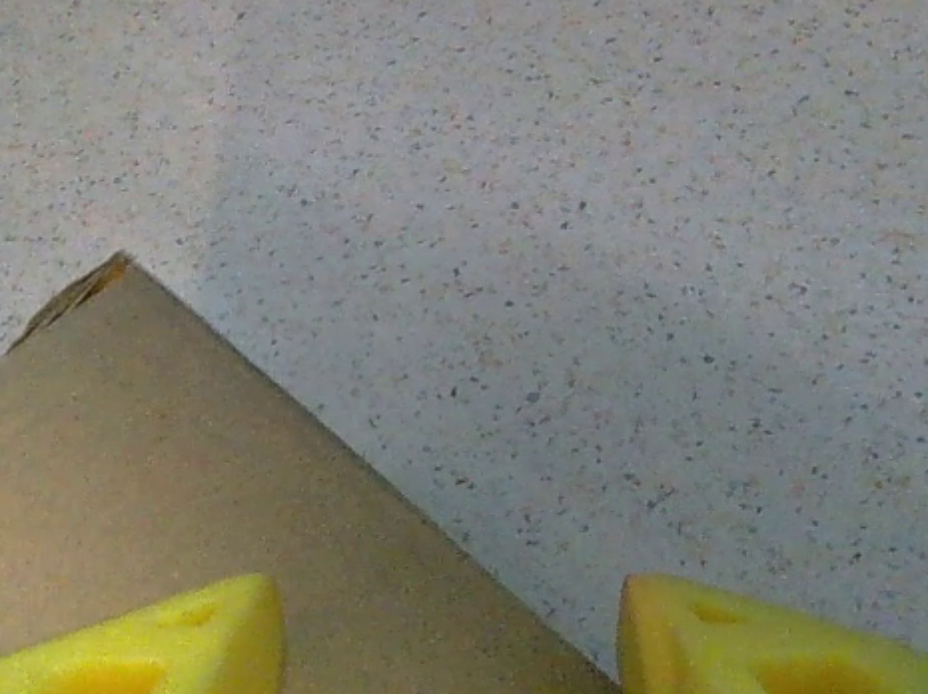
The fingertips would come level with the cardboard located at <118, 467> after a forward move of 2.5 centimeters.
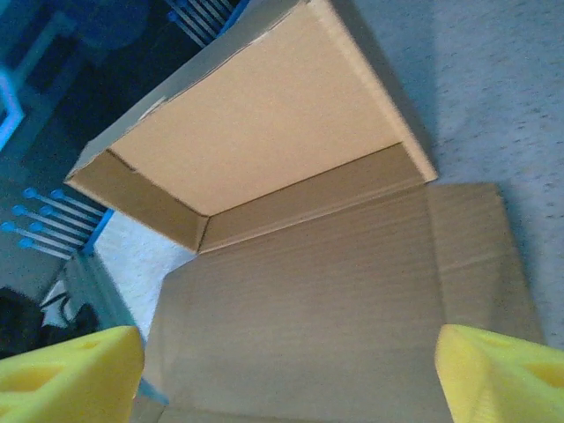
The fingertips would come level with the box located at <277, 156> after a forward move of 24.8 centimeters.
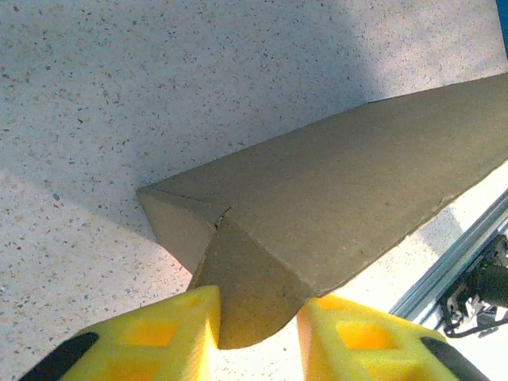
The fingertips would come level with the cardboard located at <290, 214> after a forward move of 3.5 centimeters.
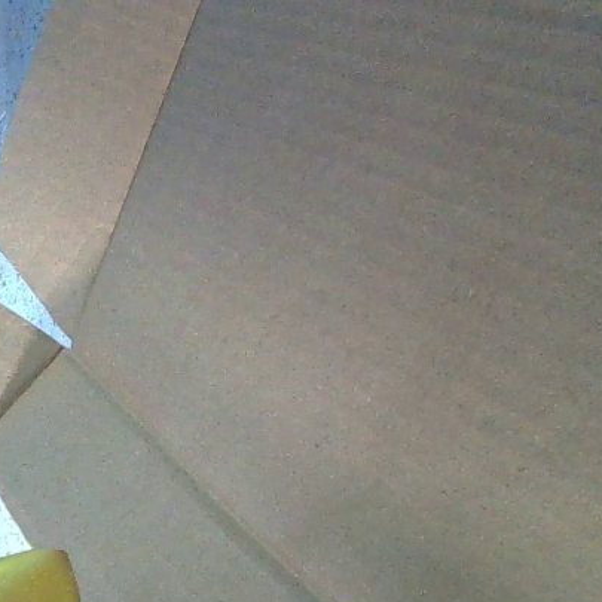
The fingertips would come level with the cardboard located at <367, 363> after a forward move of 5.0 centimeters.
